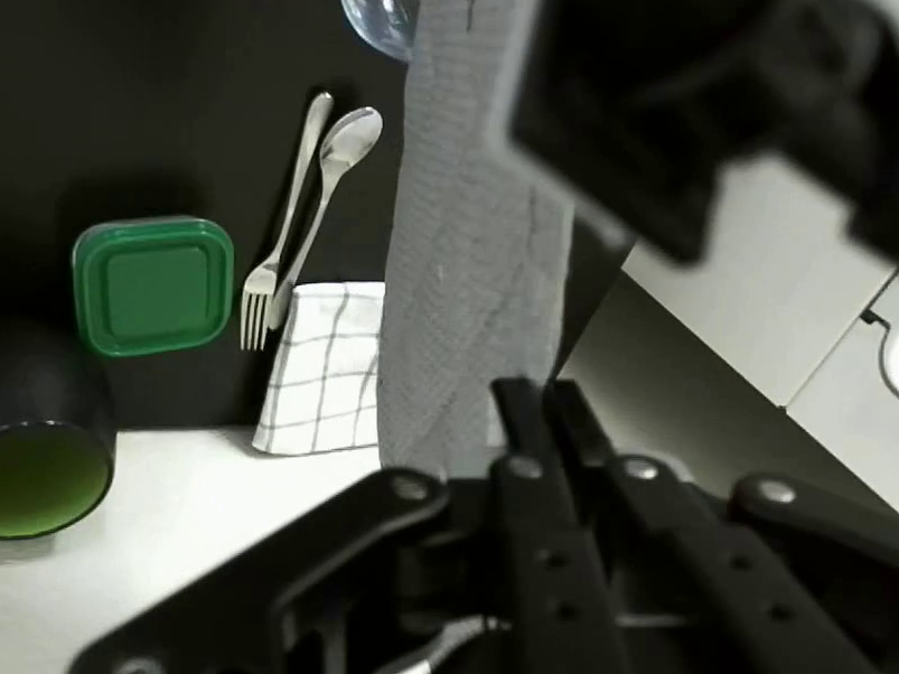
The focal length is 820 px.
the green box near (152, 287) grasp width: 9.1 cm
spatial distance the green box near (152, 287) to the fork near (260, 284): 8.7 cm
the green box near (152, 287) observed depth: 47.7 cm
